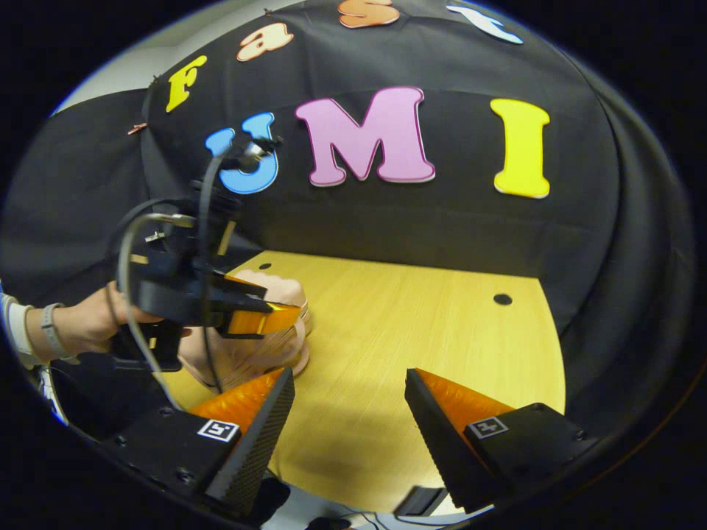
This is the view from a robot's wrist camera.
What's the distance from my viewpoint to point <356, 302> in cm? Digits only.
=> 62.5
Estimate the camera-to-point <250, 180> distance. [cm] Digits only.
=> 73.0
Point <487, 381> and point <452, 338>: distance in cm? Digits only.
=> 14.1
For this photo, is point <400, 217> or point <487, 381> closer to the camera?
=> point <487, 381>
